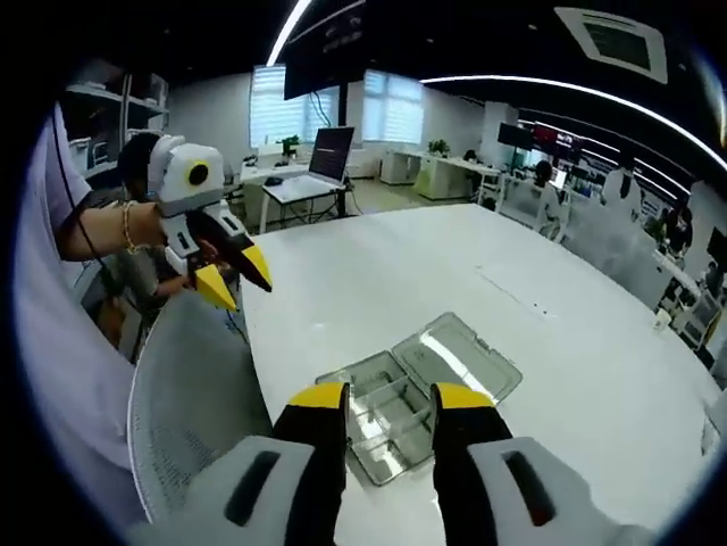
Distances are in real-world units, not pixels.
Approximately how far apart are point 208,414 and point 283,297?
0.31 metres

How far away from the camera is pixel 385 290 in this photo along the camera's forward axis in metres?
0.54

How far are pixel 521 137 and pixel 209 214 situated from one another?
3.99 meters

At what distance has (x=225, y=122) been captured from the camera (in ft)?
9.27

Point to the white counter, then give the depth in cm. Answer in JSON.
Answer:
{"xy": [477, 296], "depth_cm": 53.8}

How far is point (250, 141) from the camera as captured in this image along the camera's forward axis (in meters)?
3.30

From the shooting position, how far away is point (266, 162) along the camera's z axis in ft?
7.04

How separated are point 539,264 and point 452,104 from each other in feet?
18.92

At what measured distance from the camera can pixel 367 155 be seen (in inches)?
177.51

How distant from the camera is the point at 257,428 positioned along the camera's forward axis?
10.46 inches

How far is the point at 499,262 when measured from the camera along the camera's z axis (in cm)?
69.1

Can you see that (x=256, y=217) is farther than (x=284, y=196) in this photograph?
Yes

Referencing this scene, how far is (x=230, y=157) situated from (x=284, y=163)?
2.03m

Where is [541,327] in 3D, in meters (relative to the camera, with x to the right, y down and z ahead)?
(0.363, 0.112, 0.452)

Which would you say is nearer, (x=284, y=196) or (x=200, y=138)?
(x=284, y=196)

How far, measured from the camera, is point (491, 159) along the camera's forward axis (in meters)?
4.67

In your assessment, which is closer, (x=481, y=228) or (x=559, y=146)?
(x=481, y=228)

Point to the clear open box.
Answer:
(418, 398)

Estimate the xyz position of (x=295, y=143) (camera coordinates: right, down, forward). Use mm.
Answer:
(-1033, -1608, 2419)
